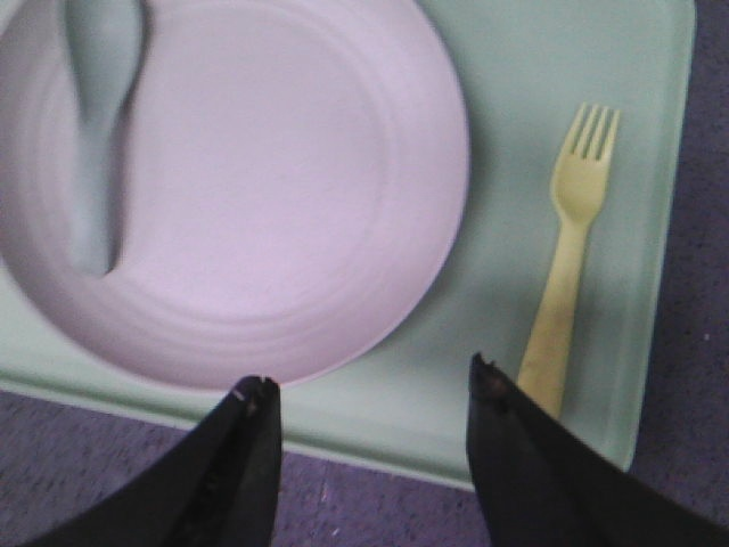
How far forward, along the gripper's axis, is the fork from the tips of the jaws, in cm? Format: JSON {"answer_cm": 17.6}
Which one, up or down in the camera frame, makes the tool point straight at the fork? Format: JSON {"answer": "up"}
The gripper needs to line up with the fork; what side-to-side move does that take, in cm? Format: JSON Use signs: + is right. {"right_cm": 10.3}
